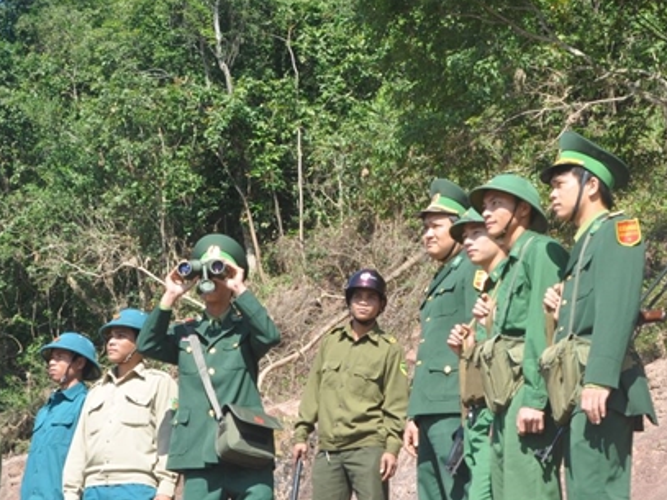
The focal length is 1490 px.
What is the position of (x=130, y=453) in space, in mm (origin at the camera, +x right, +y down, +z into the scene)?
(-1072, 1073, 7824)

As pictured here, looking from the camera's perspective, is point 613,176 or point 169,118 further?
point 169,118

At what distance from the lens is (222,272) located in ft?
23.9

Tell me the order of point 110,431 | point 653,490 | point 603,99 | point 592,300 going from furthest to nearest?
1. point 603,99
2. point 653,490
3. point 110,431
4. point 592,300

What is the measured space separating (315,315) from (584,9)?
645cm

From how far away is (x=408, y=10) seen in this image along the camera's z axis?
16374 millimetres

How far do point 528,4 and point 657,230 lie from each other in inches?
119

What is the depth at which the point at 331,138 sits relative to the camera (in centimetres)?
2192

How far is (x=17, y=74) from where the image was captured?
23.5m

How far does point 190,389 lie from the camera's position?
24.5 feet

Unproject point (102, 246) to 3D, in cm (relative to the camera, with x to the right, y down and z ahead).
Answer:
(-335, -5, 2151)

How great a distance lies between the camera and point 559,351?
6138 mm

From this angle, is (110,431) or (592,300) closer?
(592,300)

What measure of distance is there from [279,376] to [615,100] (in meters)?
5.70

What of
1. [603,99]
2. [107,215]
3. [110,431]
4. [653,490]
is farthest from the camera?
[107,215]

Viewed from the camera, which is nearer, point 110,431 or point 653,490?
point 110,431

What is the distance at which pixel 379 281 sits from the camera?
899cm

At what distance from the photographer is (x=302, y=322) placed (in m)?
19.6

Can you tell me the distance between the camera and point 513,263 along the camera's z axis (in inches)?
264

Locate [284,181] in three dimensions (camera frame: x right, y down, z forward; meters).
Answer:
(-0.74, -1.04, 22.55)

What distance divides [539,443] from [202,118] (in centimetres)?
1676

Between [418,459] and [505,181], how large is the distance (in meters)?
2.14

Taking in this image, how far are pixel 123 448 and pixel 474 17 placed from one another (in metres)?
9.20
